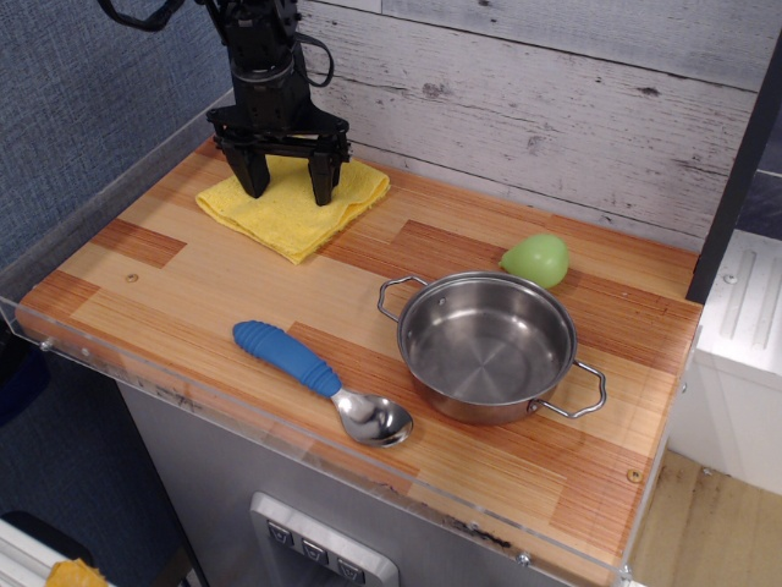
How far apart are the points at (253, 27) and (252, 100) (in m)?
0.056
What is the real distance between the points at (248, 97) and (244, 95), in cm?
0.3
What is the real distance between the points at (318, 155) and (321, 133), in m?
0.017
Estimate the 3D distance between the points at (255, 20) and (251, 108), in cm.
6.6
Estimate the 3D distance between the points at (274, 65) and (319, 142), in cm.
6.5
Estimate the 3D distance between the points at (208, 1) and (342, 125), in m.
0.115
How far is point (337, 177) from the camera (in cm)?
55.5
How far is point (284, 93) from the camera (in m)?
0.486
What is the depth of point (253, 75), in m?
0.469
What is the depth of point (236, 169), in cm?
54.2
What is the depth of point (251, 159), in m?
0.548
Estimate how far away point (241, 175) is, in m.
0.547
